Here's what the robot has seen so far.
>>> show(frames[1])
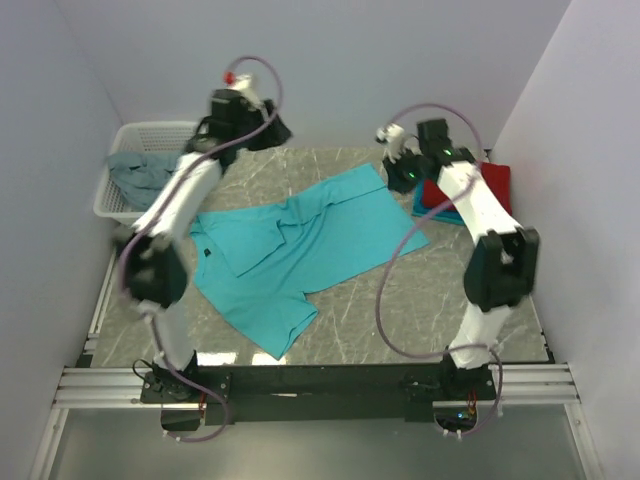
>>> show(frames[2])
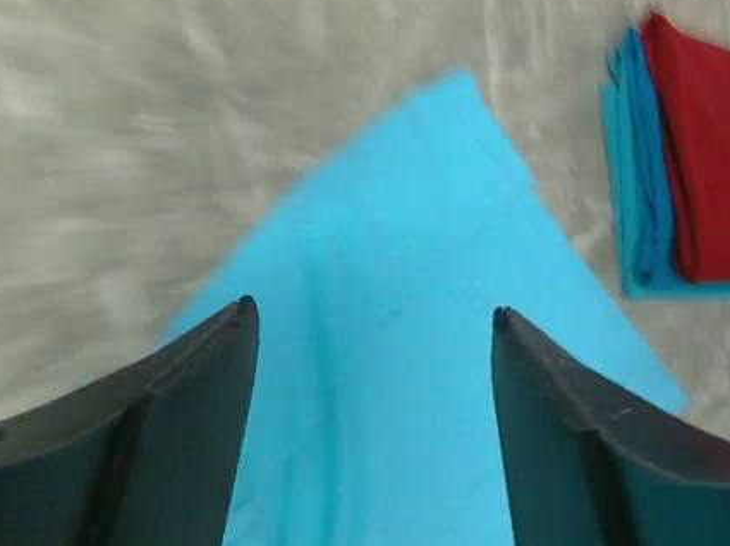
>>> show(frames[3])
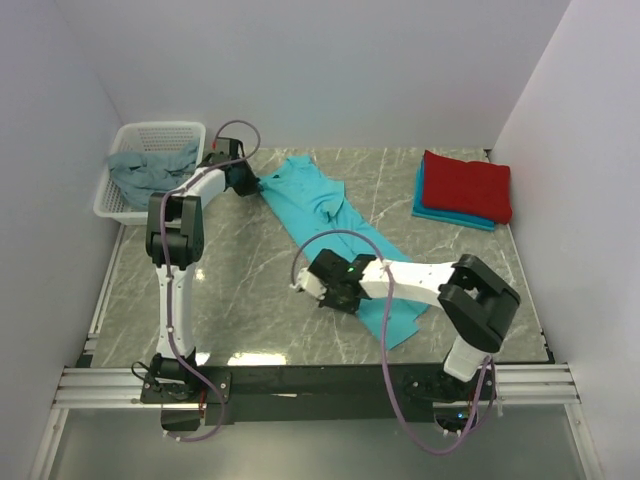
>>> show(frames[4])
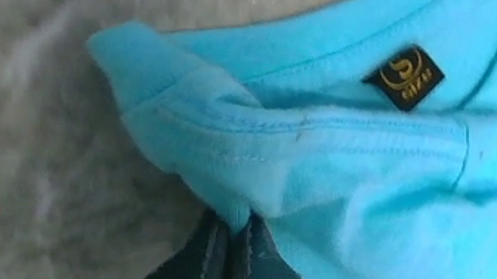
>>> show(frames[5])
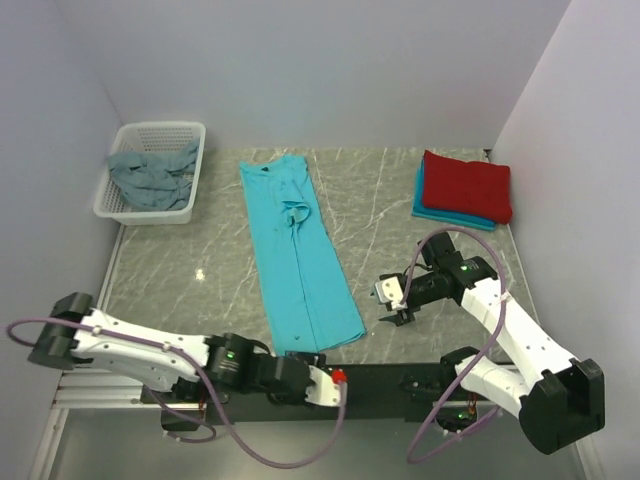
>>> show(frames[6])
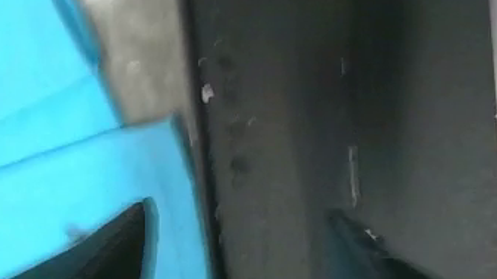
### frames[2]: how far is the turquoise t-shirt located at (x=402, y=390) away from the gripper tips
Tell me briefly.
Roughly 0.290 metres.

